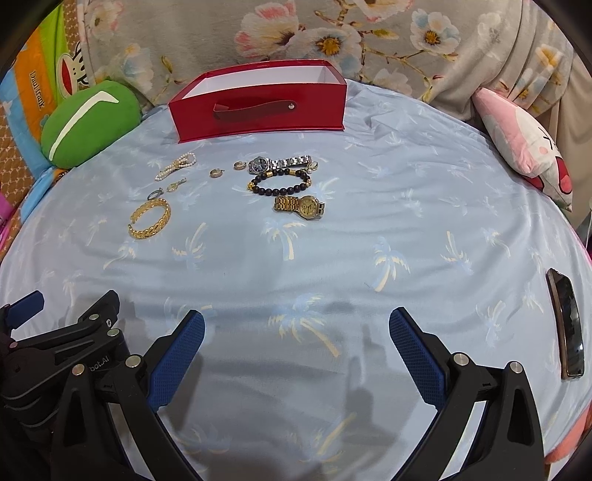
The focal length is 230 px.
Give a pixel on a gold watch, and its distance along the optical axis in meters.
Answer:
(300,204), 0.226 meters

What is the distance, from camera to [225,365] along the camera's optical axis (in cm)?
13.5

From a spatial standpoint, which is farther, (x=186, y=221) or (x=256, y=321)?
(x=186, y=221)

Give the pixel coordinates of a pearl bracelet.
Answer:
(176, 167)

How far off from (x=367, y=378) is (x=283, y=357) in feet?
0.190

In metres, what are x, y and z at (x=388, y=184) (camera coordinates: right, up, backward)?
(0.119, 0.084, -0.274)

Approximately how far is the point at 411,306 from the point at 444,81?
70.8cm

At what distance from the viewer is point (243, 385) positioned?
0.414 feet

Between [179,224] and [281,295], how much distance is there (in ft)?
0.459

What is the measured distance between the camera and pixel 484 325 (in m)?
0.144

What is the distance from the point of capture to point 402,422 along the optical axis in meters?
0.105

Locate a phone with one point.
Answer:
(566,322)

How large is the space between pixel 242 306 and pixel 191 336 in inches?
2.78

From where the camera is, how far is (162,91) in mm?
511

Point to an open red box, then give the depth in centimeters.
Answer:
(259, 111), 33.3 centimeters

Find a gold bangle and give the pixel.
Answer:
[150, 219]

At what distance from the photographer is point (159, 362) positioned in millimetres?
64

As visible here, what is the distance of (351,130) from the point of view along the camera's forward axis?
390 millimetres

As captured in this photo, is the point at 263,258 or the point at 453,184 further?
the point at 453,184

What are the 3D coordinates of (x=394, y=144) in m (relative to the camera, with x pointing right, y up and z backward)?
(0.172, 0.183, -0.349)

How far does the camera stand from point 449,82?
1.425 ft

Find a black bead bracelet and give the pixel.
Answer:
(281, 184)

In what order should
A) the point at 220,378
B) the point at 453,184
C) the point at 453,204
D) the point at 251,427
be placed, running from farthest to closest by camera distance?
the point at 453,184
the point at 453,204
the point at 220,378
the point at 251,427
